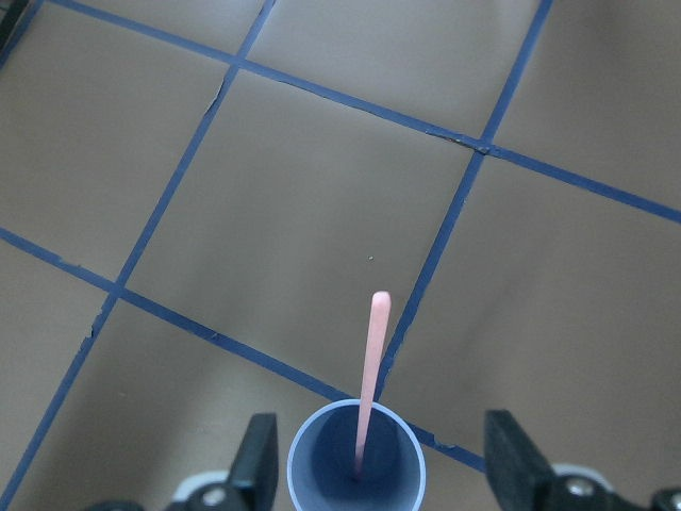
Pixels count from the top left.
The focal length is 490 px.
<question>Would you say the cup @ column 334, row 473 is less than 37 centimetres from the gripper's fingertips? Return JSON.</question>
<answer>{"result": true}</answer>
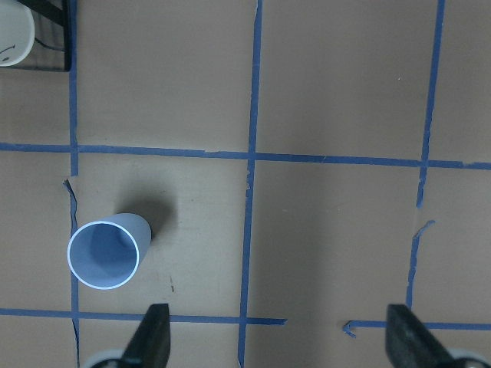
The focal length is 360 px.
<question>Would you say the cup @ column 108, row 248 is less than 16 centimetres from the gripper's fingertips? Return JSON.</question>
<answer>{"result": false}</answer>
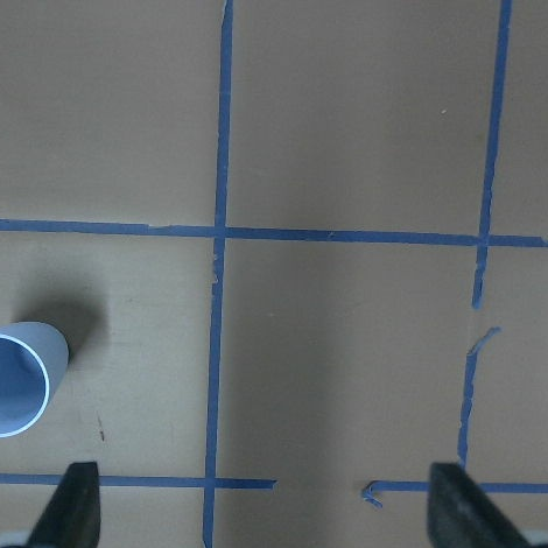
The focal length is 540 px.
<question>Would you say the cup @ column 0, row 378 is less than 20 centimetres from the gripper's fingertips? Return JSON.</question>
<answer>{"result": false}</answer>
